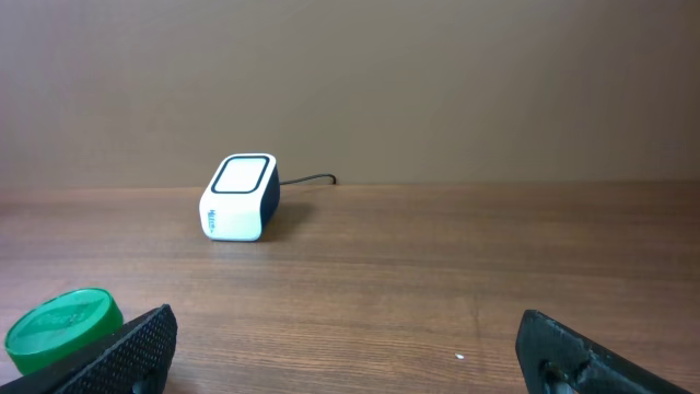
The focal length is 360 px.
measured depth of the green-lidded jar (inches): 10.0
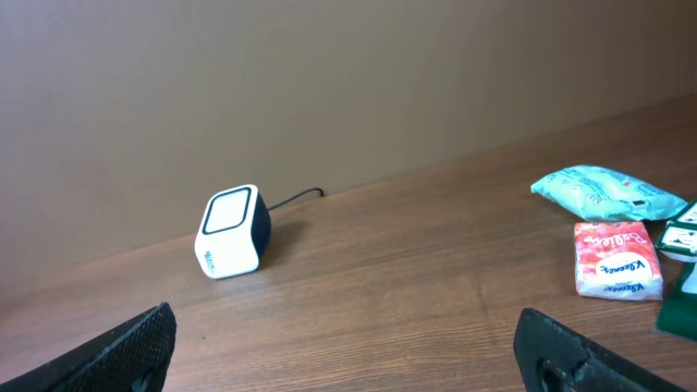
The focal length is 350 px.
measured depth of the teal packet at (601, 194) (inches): 14.1
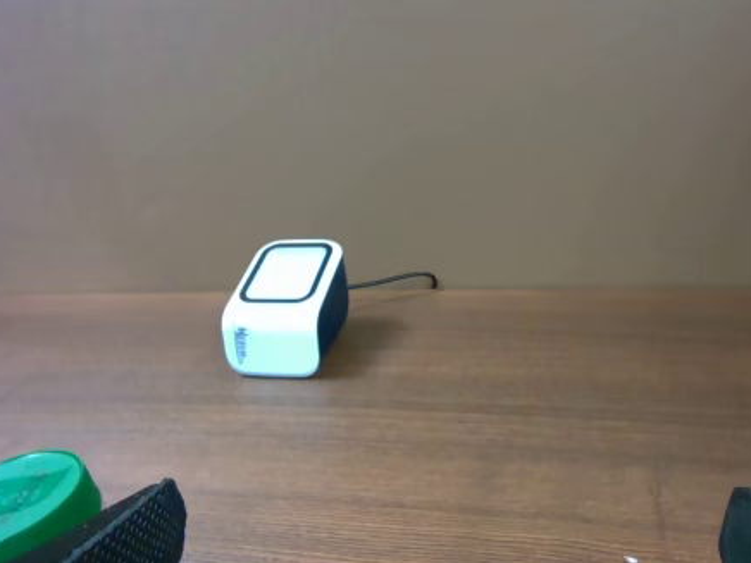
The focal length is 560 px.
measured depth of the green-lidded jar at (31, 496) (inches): 10.0
